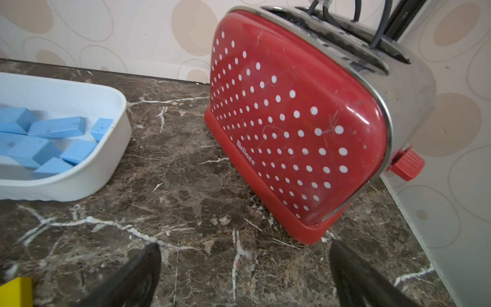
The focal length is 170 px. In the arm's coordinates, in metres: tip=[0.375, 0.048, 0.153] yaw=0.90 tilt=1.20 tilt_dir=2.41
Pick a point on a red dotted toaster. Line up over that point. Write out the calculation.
Red dotted toaster: at (292, 133)
Going straight down, the gripper lands at: (227, 284)
Offset right in the picture ~ 0.046 m
Offset up in the picture ~ 0.098 m
Picture right, in the arm's axes = (cos(yaw), sin(yaw)) = (cos(0.90), sin(0.90)) = (0.622, 0.783)
Picture up, in the arm's axes = (-sin(yaw), cos(yaw)) = (-0.783, 0.622)
Move = offset right * picture right + offset up * picture up = 0.046 * (0.622, 0.783) + 0.098 * (-0.783, 0.622) = (-0.048, 0.097) m
New position = tip + move = (0.375, 0.048) + (-0.048, 0.097) = (0.327, 0.145) m
Distance to move = sqrt((-0.048)**2 + 0.097**2) = 0.108 m
Lined up to begin with (within 0.02 m)? 0.108 >= 0.02, so no
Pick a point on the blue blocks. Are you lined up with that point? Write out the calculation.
Blue blocks: at (53, 128)
Going straight down, the gripper lands at: (227, 284)
Offset right in the picture ~ -0.283 m
Offset up in the picture ~ 0.173 m
Picture right, in the arm's axes = (cos(yaw), sin(yaw)) = (cos(0.90), sin(0.90)) = (0.622, 0.783)
Picture up, in the arm's axes = (-sin(yaw), cos(yaw)) = (-0.783, 0.622)
Move = offset right * picture right + offset up * picture up = -0.283 * (0.622, 0.783) + 0.173 * (-0.783, 0.622) = (-0.311, -0.114) m
New position = tip + move = (0.375, 0.048) + (-0.311, -0.114) = (0.064, -0.066) m
Distance to move = sqrt((-0.311)**2 + (-0.114)**2) = 0.331 m
Lined up (within 0.02 m)? 0.331 >= 0.02, so no
